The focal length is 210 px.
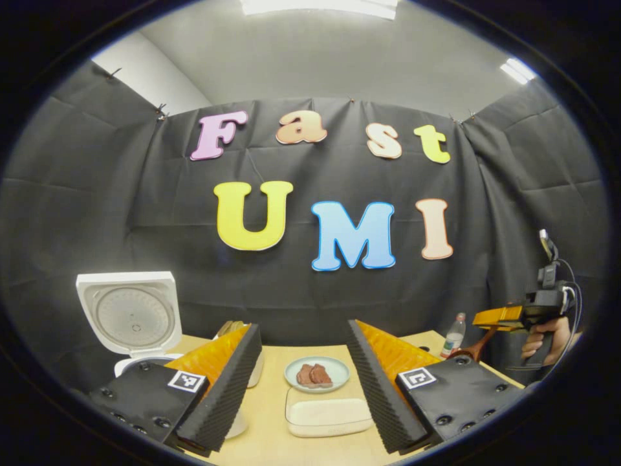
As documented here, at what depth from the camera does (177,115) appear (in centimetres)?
90.7

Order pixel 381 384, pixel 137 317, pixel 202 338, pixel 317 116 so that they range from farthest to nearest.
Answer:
pixel 317 116 > pixel 202 338 > pixel 137 317 > pixel 381 384

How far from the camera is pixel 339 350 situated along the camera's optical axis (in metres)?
0.74

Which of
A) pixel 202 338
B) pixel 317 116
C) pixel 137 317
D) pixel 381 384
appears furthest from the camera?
pixel 317 116

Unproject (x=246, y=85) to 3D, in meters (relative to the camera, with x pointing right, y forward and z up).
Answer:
(-0.724, 1.789, 2.017)

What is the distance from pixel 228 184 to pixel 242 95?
2.10 m

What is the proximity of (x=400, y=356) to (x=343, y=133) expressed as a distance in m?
1.01

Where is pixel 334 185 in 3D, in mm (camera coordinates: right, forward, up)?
(103, 863, 232)

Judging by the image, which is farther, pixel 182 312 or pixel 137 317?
pixel 182 312

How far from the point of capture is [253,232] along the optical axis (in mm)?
856

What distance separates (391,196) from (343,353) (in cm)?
78.9

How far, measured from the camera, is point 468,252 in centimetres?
80.1

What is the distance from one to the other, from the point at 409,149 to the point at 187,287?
129.6cm

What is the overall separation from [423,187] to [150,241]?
1.35m

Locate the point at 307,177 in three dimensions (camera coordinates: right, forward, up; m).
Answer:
(-0.011, 0.871, 0.274)

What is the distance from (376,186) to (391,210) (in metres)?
0.14

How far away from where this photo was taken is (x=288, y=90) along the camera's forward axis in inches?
75.59

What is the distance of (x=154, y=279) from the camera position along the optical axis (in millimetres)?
359

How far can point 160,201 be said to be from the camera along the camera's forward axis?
82.5 cm

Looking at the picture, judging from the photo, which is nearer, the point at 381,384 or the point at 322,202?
the point at 381,384

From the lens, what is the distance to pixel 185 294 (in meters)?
0.79

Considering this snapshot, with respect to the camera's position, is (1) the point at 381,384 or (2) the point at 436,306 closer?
(1) the point at 381,384

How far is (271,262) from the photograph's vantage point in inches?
33.46
